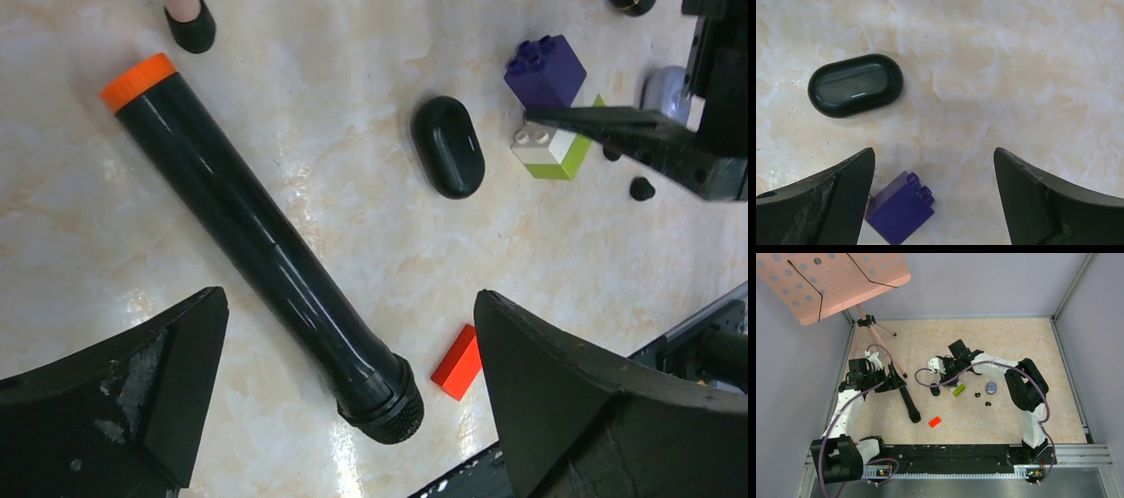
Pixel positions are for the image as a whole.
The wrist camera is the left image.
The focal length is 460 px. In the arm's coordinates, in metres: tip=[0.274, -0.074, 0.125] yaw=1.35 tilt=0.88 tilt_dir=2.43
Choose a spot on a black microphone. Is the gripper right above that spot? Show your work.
Black microphone: at (261, 248)
Where the gripper would land: (263, 265)
Error right in the image ≈ -0.002 m
Error up in the image ≈ 0.008 m
Image right, in the arm's axes = (cos(yaw), sin(yaw)) = (cos(1.35), sin(1.35)) = (0.219, 0.976)
Image up, in the arm's axes = (-sin(yaw), cos(yaw)) = (-0.976, 0.219)
Move = error right * image right + error up * image up = -0.002 * (0.219, 0.976) + 0.008 * (-0.976, 0.219) = (-0.008, 0.000) m
New position = tip + move = (0.274, -0.074) + (-0.008, 0.000) = (0.266, -0.074) m
Length of the move = sqrt((-0.008)^2 + 0.000^2) = 0.008 m
Lined up (within 0.02 m)? 0.008 < 0.02, so yes
